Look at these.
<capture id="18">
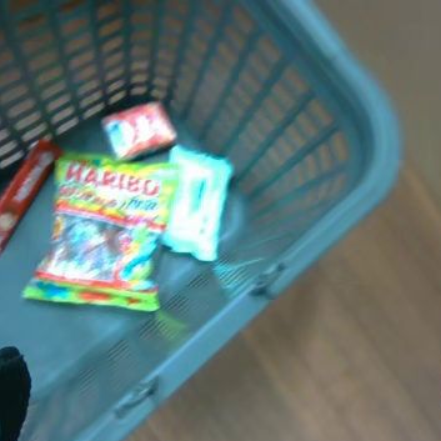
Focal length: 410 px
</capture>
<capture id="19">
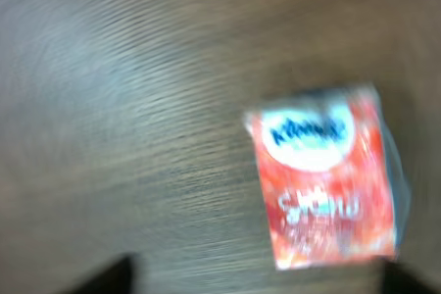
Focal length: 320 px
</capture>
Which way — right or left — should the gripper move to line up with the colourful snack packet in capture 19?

Right

